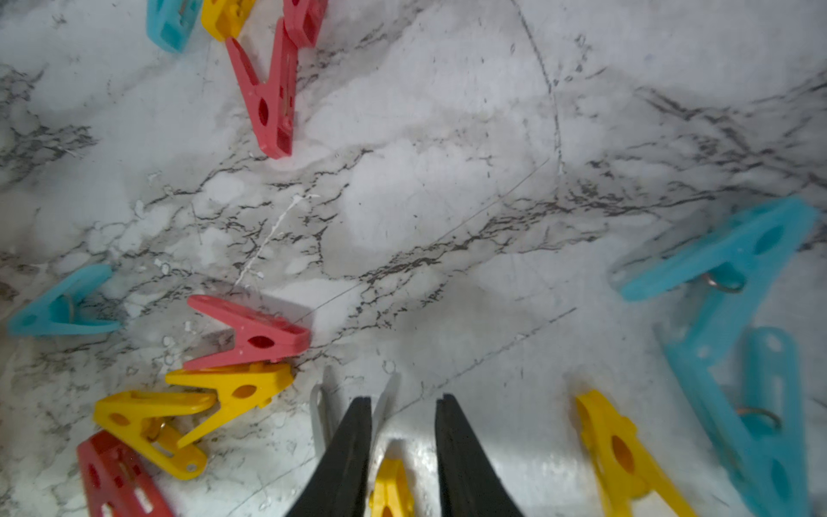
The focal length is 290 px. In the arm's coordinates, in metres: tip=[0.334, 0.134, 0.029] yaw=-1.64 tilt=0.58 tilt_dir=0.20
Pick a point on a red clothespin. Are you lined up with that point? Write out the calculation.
Red clothespin: pixel (268, 98)
Going straight down, the gripper lands at: (414, 391)
Error right in the image ≈ -0.060 m
Error up in the image ≈ 0.112 m
Image right, in the arm's axes = (cos(yaw), sin(yaw)) = (cos(-1.64), sin(-1.64)) = (-0.069, -0.998)
Image up, in the arm's axes = (-sin(yaw), cos(yaw)) = (0.998, -0.069)
Move = error right × image right + error up × image up = -0.060 × (-0.069, -0.998) + 0.112 × (0.998, -0.069) = (0.116, 0.052) m
Goal = tip + move = (0.334, 0.134) + (0.116, 0.052) = (0.450, 0.186) m
Distance to move = √(0.116² + 0.052²) = 0.127 m
Lined up (within 0.02 m)? 0.127 ≥ 0.02, so no
